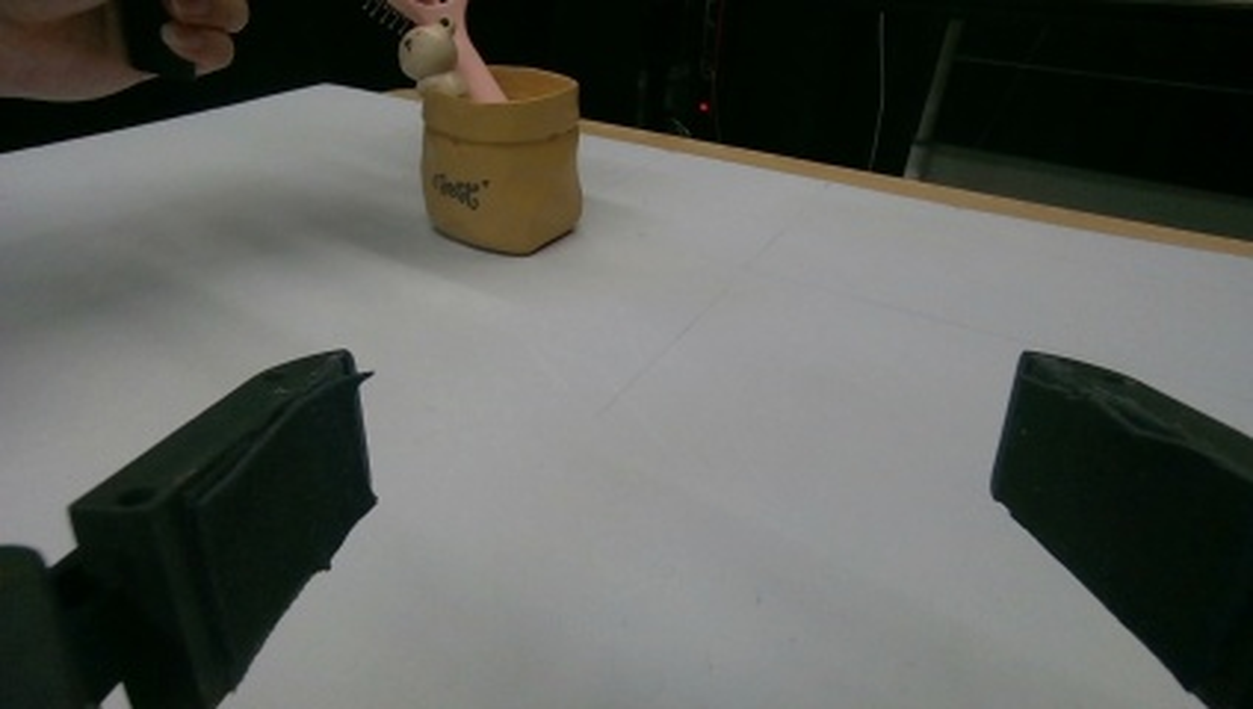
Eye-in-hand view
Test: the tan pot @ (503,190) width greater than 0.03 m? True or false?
True
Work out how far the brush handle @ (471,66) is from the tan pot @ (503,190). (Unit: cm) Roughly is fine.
6 cm
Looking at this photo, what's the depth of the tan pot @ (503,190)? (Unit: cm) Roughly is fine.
31 cm
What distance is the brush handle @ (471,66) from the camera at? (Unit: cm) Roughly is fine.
31 cm
